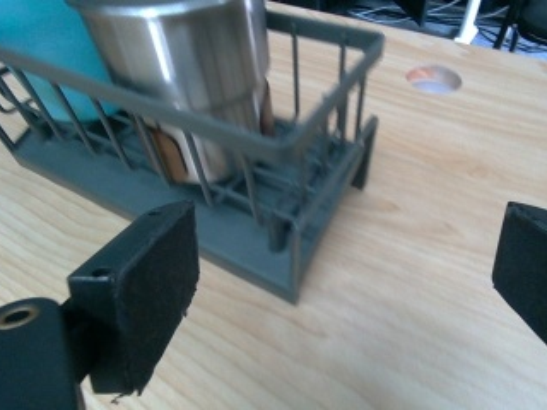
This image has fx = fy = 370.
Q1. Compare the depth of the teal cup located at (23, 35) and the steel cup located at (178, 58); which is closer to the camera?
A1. steel cup

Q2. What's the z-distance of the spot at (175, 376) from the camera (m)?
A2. 0.17

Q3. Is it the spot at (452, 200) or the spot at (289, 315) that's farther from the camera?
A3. spot at (452, 200)

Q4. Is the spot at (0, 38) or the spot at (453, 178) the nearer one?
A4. spot at (0, 38)

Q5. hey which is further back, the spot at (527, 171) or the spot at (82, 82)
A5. spot at (527, 171)

